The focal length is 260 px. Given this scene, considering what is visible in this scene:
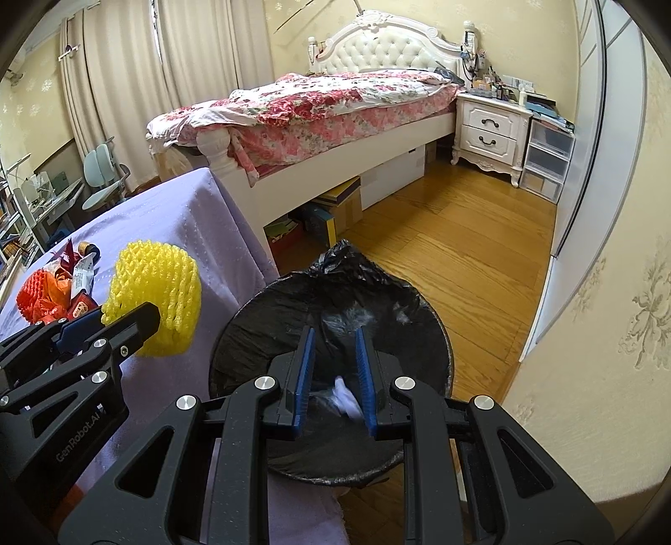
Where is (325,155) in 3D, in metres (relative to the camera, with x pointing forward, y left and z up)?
(0.884, 0.042, 0.424)

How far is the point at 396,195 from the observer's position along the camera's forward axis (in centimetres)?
137.0

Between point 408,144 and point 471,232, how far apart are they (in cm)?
56.8

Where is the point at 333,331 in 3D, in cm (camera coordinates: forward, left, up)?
(34.8, 0.5, -8.3)

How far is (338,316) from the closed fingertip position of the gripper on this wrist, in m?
0.22

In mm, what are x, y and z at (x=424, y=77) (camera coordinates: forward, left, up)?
(1112, -502, 1108)

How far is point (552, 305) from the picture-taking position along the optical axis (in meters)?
0.65

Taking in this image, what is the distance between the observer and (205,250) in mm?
294

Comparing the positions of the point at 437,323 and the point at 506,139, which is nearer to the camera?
the point at 437,323

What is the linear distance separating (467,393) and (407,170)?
3.941ft

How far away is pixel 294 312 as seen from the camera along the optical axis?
0.35m

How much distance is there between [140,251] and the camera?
122mm

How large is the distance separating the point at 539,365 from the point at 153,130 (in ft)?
7.36

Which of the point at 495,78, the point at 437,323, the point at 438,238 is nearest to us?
the point at 437,323

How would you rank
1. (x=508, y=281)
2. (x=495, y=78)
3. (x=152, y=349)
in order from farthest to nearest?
(x=495, y=78), (x=508, y=281), (x=152, y=349)

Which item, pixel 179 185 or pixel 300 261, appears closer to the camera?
pixel 179 185

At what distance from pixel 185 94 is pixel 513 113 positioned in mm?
3014

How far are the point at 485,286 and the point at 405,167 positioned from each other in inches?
32.02

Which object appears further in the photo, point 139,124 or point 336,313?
point 139,124

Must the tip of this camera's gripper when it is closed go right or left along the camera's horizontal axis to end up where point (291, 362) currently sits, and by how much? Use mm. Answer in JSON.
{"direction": "left", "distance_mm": 18}

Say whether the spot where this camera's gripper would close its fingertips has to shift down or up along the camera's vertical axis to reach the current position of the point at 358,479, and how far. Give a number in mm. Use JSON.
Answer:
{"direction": "down", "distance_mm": 134}

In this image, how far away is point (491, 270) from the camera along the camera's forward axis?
3.029 ft

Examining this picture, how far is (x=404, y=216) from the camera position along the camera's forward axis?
122.1 cm

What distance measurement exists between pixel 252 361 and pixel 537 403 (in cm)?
45.5

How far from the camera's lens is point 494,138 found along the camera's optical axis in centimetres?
129.8

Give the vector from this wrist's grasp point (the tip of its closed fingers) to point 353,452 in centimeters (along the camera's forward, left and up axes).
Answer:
(7.1, -1.5, -13.5)

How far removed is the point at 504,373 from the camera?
62.4cm
